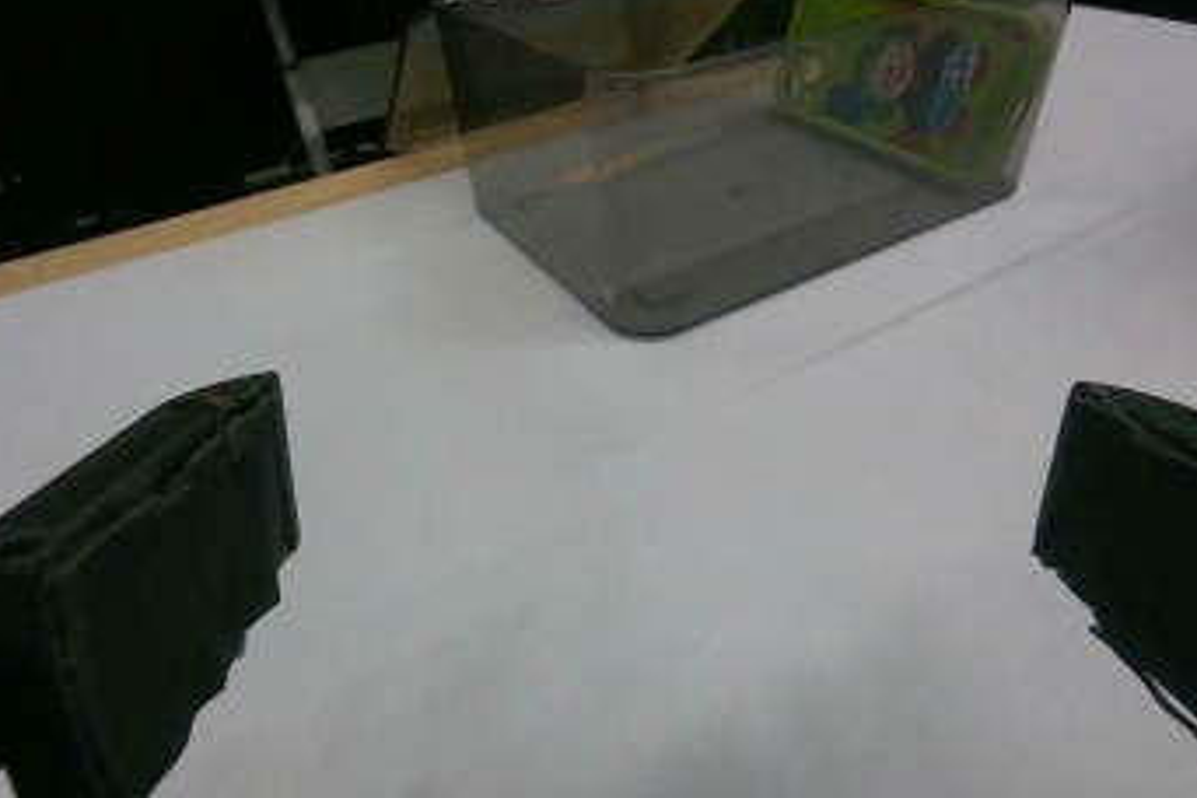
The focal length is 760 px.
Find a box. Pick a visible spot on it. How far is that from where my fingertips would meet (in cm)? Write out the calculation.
Where the fingertips would meet: pixel (659, 429), depth ≈ 11.4 cm
Box: pixel (736, 117), depth ≈ 25.0 cm
Ahead = object depth - fingertip depth = 25.0 - 11.4 = 13.6 cm
Right of the fingertips ≈ 3.7 cm
Down from the fingertips ≈ -9.4 cm
Distance = √(ahead² + right² + down²) = √(13.6² + 3.7² + (-9.4)²) = 16.9 cm
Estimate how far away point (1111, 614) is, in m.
0.081
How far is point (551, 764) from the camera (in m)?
0.168
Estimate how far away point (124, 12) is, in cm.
143.7
